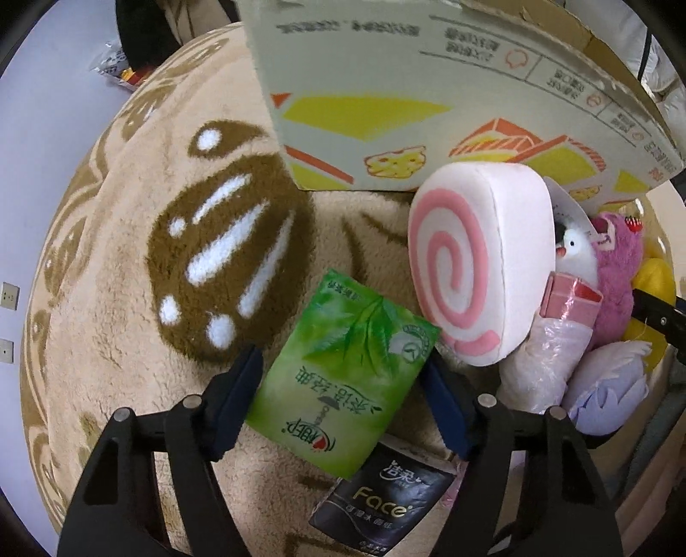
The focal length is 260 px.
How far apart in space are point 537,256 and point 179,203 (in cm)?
18.9

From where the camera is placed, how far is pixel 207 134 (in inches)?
5.95

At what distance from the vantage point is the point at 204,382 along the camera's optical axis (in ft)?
0.40

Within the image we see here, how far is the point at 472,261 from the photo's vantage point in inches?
3.27

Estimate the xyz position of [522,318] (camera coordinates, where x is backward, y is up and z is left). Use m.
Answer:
(-0.080, -0.014, -0.067)

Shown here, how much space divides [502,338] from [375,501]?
89 mm

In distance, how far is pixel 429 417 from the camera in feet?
0.38

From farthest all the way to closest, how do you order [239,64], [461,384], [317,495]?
[239,64], [317,495], [461,384]

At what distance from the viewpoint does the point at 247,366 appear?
9.4 cm

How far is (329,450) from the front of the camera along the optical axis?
8.4 centimetres

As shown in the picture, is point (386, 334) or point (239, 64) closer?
point (386, 334)

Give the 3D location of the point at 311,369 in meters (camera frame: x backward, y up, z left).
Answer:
(-0.094, -0.033, 0.010)

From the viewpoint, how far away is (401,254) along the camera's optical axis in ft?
0.44

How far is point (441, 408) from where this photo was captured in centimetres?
8.2

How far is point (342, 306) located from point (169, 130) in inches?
7.90

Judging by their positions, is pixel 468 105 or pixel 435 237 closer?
pixel 468 105

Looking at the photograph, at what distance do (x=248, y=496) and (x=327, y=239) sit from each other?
154 millimetres

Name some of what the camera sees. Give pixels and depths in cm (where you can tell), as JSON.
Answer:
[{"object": "pink wrapped roll", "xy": [552, 339], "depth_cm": 7.8}, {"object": "round beige rug", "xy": [128, 265], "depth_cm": 13.4}, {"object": "green tissue pack", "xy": [343, 376], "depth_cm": 9.3}, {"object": "black tissue pack", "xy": [381, 510]}, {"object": "pink-swirl white cushion", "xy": [476, 265], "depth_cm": 8.2}, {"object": "lilac plush", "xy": [609, 386]}]
